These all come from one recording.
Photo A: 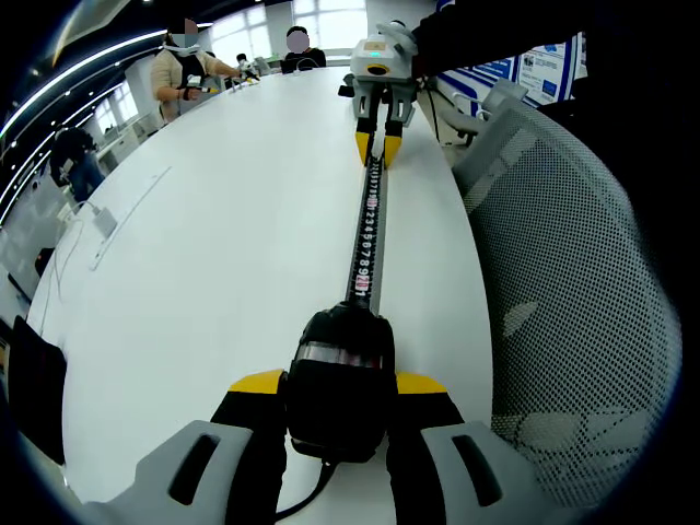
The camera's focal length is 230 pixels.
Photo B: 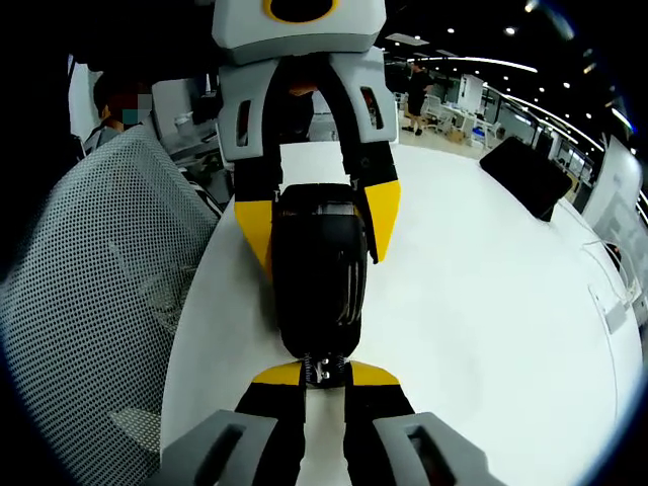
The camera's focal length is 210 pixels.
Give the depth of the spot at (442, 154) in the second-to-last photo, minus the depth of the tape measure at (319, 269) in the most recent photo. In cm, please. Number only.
24.8
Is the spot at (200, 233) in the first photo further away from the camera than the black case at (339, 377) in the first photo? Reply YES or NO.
YES.
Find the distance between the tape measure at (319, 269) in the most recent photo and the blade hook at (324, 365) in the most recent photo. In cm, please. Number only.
5.9
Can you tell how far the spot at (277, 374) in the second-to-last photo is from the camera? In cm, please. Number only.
9.8
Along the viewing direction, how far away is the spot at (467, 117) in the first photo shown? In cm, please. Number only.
134.2
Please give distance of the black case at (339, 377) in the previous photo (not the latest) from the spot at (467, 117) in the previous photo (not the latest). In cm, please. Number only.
198.5
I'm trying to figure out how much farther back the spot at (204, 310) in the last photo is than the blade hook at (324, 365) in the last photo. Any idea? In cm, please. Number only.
3.9
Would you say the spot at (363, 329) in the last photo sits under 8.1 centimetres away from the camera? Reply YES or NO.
NO.
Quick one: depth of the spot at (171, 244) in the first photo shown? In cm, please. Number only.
25.0
